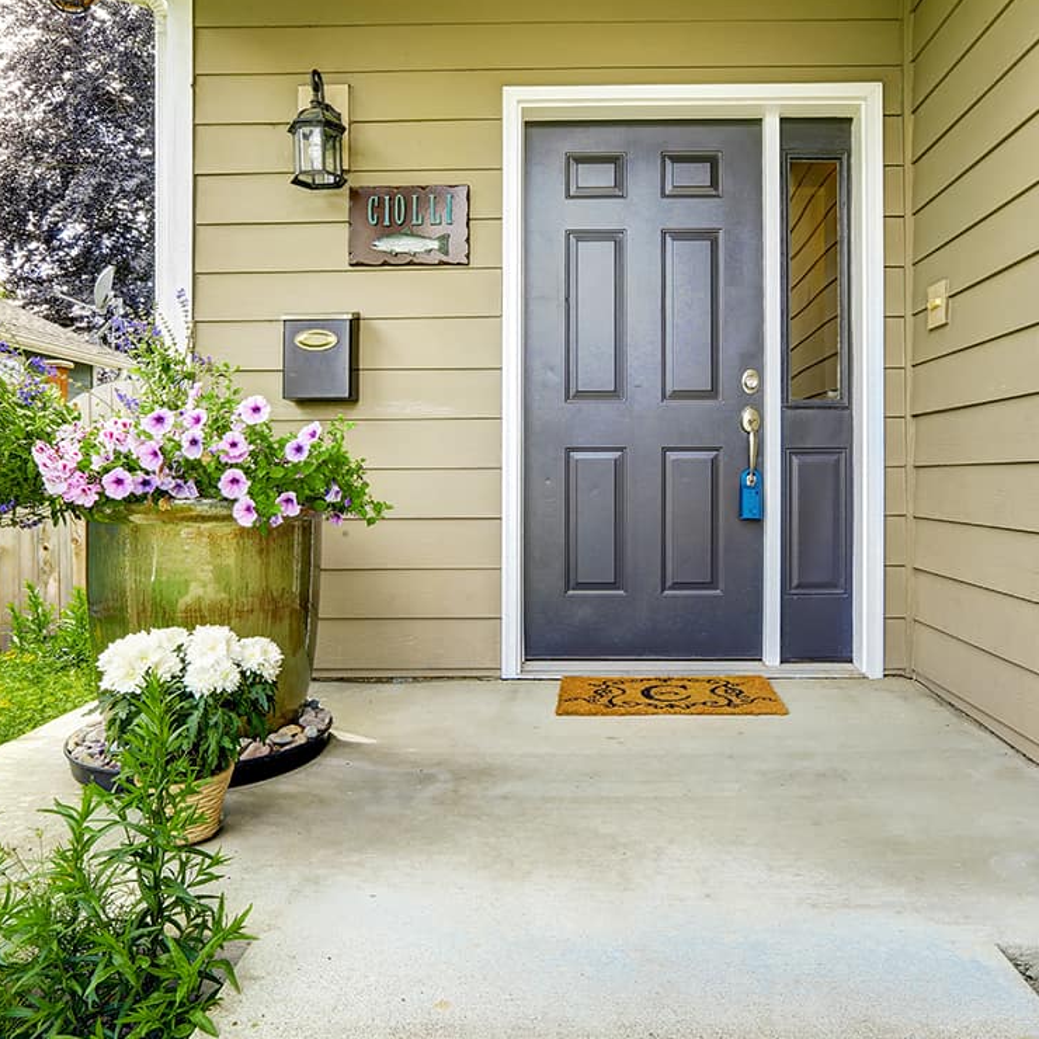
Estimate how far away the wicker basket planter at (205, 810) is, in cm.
161.1
